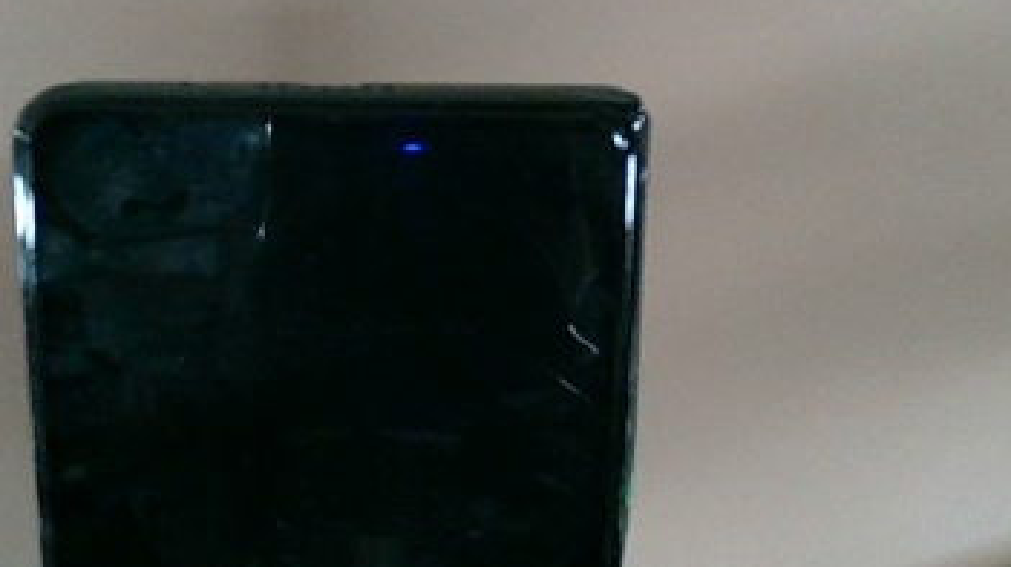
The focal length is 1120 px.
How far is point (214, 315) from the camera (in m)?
0.131
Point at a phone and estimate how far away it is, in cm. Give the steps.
Location: (329, 318)
Endpoints: (41, 484), (626, 484)
Apparent size = 626 - 41 = 585 px
True size ≈ 7.2 cm
Depth = focal length · true size / apparent size = 1120 · 7.2 / 585 = 13.8 cm
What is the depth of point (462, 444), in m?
0.134
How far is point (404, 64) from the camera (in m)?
0.286
